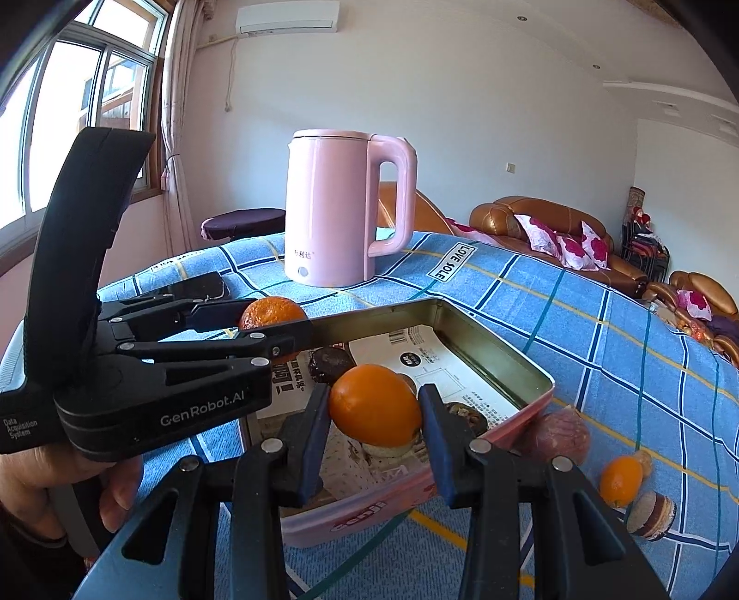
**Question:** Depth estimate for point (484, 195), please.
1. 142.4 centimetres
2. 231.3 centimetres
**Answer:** 2

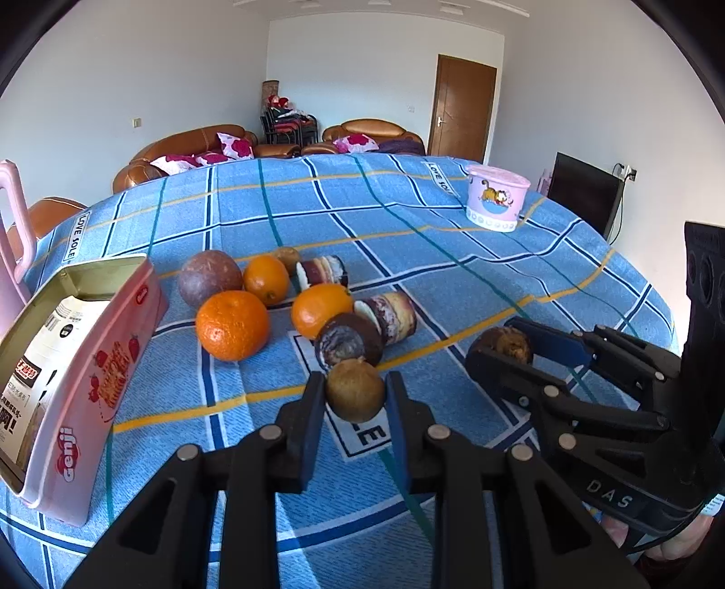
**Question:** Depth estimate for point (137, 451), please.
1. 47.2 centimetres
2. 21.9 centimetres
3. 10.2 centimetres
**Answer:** 3

